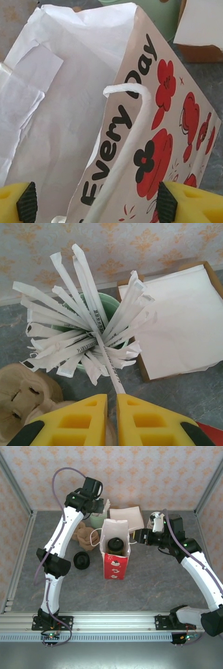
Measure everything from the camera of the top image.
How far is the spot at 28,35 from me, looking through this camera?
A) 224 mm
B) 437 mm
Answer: A)
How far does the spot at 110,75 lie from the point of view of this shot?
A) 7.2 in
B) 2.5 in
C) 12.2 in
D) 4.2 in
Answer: C)
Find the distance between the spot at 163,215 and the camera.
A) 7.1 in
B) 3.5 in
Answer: B)
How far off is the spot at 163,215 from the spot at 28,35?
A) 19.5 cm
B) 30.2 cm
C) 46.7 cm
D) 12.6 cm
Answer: A)
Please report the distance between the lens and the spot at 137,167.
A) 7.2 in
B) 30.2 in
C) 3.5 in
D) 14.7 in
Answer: A)
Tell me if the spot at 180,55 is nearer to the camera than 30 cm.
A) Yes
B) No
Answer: B)
